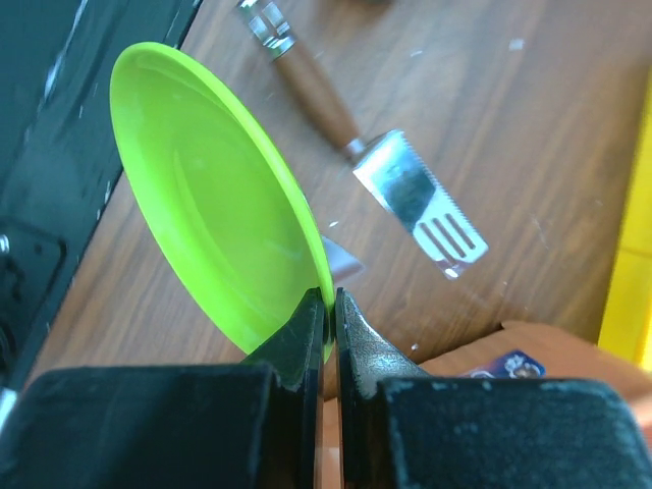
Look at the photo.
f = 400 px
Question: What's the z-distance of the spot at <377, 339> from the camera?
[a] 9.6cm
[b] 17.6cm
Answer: a

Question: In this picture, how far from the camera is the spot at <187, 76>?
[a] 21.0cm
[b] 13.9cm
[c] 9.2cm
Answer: b

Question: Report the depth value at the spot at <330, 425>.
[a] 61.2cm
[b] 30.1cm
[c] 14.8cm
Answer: b

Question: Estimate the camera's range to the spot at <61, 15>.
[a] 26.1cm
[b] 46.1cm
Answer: a

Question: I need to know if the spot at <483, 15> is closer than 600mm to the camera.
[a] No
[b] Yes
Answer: b

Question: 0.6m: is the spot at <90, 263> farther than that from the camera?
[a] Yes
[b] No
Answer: b

